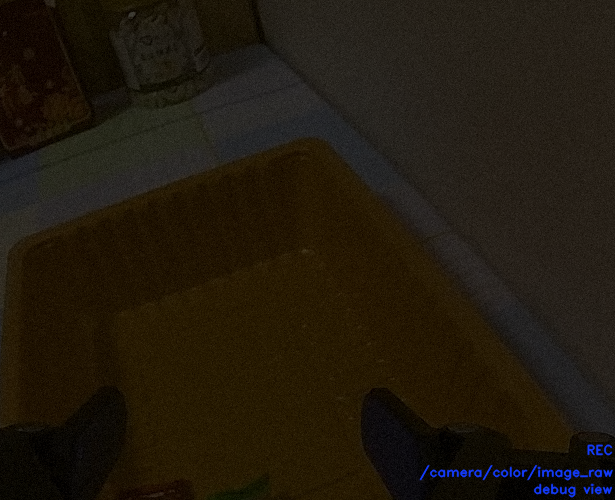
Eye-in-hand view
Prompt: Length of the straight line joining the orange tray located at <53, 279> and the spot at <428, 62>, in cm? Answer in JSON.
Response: {"answer_cm": 26.6}

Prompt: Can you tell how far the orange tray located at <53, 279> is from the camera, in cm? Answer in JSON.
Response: {"answer_cm": 35.1}

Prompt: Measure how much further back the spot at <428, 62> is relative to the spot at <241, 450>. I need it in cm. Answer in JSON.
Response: {"answer_cm": 6.3}

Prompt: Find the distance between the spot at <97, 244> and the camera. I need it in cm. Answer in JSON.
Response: {"answer_cm": 35.7}

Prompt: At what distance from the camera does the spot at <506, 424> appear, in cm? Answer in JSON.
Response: {"answer_cm": 21.4}

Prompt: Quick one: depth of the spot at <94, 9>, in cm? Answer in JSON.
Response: {"answer_cm": 62.9}

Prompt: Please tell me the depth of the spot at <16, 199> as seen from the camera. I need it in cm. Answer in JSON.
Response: {"answer_cm": 53.5}

